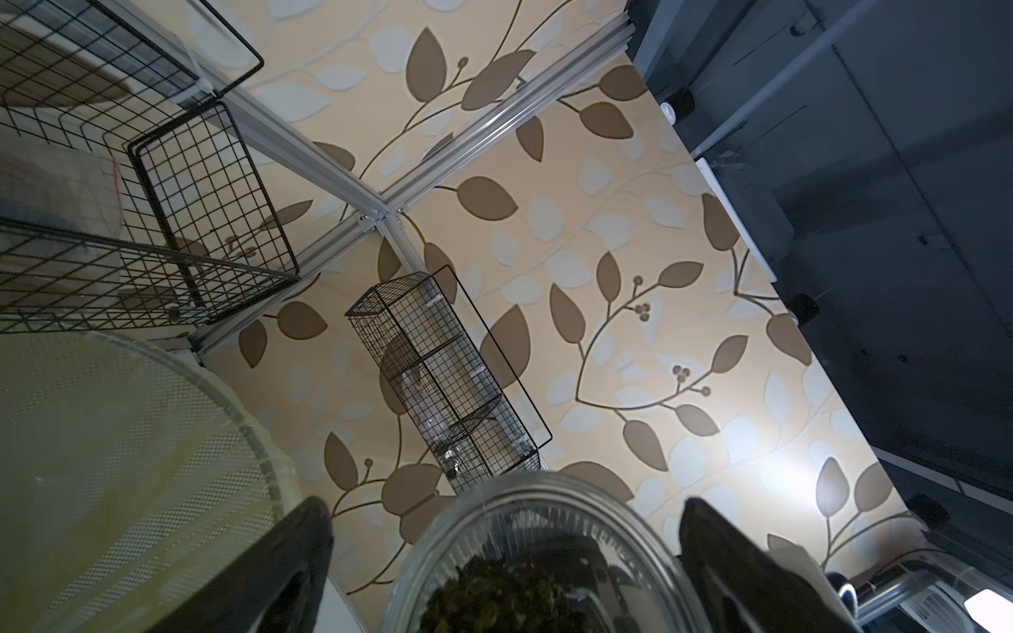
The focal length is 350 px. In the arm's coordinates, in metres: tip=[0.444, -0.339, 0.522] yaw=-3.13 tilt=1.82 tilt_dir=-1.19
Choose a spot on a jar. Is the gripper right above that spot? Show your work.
Jar: at (547, 520)
Going straight down, the gripper lands at: (505, 515)
Offset right in the picture ≈ 0.009 m
Offset up in the picture ≈ 0.003 m
Picture right, in the arm's axes = (cos(yaw), sin(yaw)) = (cos(-3.13), sin(-3.13)) = (-1.000, -0.012)
Picture up, in the arm's axes = (-sin(yaw), cos(yaw)) = (0.012, -1.000)
Move = offset right · picture right + offset up · picture up = 0.009 · (-1.000, -0.012) + 0.003 · (0.012, -1.000) = (-0.009, -0.003) m
Goal = tip + move = (0.444, -0.339) + (-0.009, -0.003) = (0.435, -0.342) m
Distance to move = √((-0.009)² + (-0.003)²) = 0.009 m
Lined up (within 0.02 m)? 0.009 < 0.02, so yes
